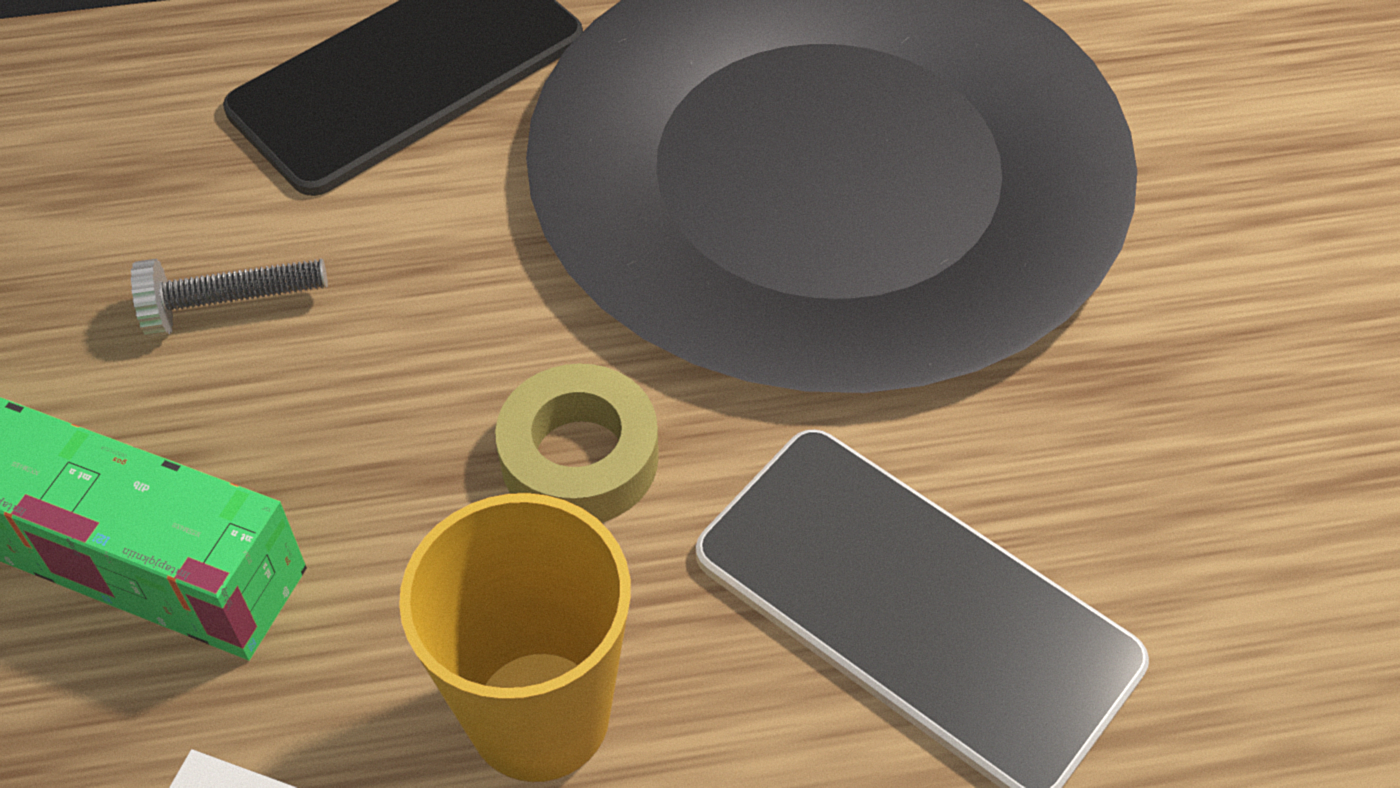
Q: does the cup @ (521, 628) sit closer to the lens than the bolt @ (212, 289) does
A: yes
Q: How far does the phone @ (392, 83) lie from the point of view of this shot? [inches]
A: Looking through the camera, the phone @ (392, 83) is about 27.4 inches away.
Q: From the camera's point of view, is the spot at (549, 651) or the spot at (946, 127) farther away?
A: Ranking the spot at (946, 127) and the spot at (549, 651) by depth, the farther comes out as the spot at (946, 127).
Q: I'd like the distance from the camera to the spot at (829, 620). [inches]
A: The z-distance from the camera to the spot at (829, 620) is 21.6 inches.
Q: Which object has the greater depth, the spot at (489, 762) or the spot at (597, 186)?
A: For the spot at (489, 762) versus the spot at (597, 186), the deeper object is the spot at (597, 186).
Q: How far is the spot at (465, 493) from me, looking through this camera? [inches]
A: The distance between the lens and the spot at (465, 493) is 23.1 inches.
Q: Distance from the bolt @ (212, 289) to the phone @ (392, 83)? [inches]
A: Measured point to point, the phone @ (392, 83) and the bolt @ (212, 289) are 5.1 inches apart.
